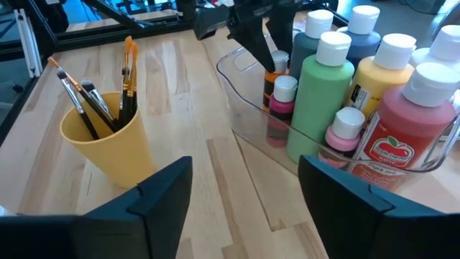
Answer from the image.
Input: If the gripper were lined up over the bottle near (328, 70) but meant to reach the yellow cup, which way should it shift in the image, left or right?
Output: left
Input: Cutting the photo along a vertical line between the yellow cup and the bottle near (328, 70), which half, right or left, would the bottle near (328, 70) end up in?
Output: right
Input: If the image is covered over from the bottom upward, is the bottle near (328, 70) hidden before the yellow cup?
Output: no
